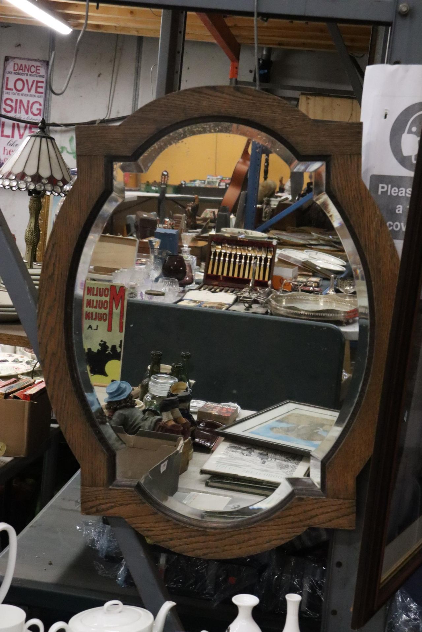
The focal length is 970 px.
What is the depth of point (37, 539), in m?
1.21
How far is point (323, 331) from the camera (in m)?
1.51
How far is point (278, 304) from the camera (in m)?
1.60
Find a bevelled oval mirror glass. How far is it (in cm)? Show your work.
Location: (219, 321)
Opposite edges: (219, 122), (222, 526)
Apparent size = √((222 − 219)² + (526 − 122)²) = 404 px
True size ≈ 63.0 cm
Distance from the camera = focal length × true size ÷ apparent size = 970 × 63.0 ÷ 404 = 151.3 cm
